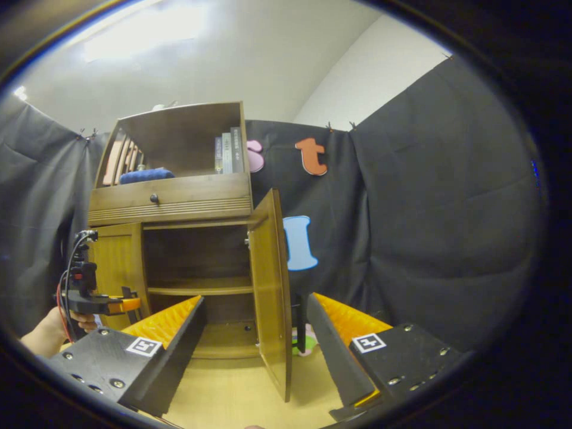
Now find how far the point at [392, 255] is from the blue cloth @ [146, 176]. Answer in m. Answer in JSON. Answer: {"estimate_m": 1.191}
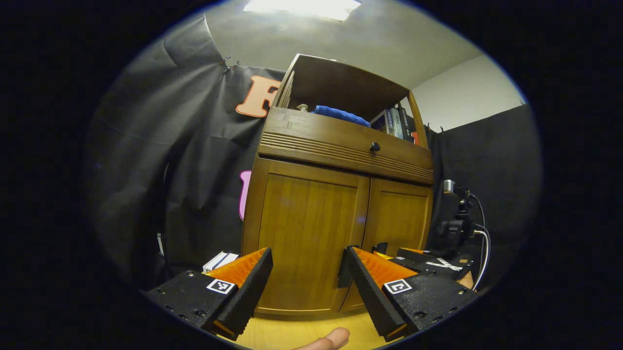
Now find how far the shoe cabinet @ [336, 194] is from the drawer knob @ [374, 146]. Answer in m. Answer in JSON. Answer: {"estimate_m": 0.168}
